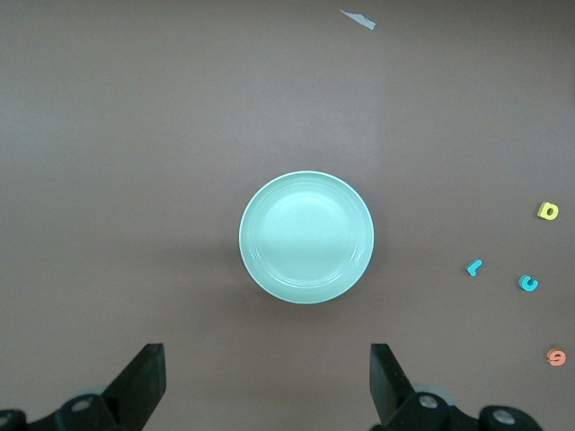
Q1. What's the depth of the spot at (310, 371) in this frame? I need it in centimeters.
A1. 56.4 cm

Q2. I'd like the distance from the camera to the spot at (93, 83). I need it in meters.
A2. 0.507 m

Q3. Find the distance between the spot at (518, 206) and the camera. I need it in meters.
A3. 0.532 m

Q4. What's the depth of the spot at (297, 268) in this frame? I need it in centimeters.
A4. 53.6 cm

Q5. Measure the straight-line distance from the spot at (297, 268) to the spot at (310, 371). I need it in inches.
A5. 6.9 in

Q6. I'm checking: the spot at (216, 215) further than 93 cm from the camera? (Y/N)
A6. N

